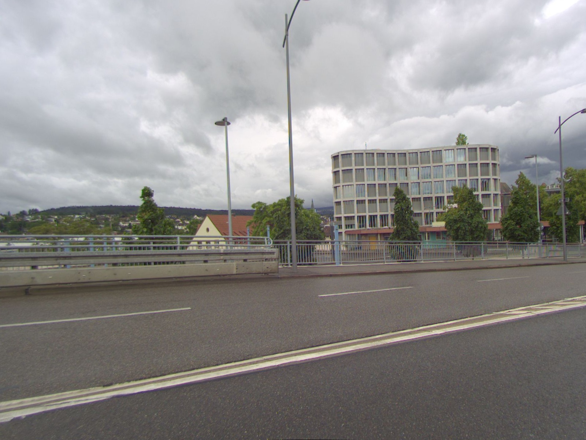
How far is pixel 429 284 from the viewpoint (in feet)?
31.8

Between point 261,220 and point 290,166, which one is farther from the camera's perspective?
point 261,220

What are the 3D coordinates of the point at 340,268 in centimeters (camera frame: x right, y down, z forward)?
(172, 169, 1301)

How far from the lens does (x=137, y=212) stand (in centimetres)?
1281

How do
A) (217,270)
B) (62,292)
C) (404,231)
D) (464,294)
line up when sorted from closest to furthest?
(464,294)
(62,292)
(217,270)
(404,231)

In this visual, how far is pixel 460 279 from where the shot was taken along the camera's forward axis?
10696 millimetres

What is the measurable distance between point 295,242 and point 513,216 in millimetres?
17517

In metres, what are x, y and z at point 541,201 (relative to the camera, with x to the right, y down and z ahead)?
(37.66, -2.72, 52.69)

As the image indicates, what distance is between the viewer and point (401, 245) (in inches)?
694

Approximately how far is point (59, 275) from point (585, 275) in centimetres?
1528

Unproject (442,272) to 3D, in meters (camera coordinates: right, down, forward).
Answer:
(5.43, 1.84, 12.83)

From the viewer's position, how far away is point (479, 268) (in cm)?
1422

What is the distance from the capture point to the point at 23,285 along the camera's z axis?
8645 millimetres

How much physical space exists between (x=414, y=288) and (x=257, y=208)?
172 feet

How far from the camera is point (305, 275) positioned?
11.8m

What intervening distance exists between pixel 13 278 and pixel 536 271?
16509 millimetres

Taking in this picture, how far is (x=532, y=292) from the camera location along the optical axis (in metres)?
8.27

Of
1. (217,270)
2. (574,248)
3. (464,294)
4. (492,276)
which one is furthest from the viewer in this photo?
(574,248)

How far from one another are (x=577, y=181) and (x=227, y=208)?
188ft

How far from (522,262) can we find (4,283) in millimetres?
20719

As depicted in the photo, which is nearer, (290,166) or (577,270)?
(290,166)

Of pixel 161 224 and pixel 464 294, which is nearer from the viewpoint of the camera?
pixel 464 294

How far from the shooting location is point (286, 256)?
47.0 ft
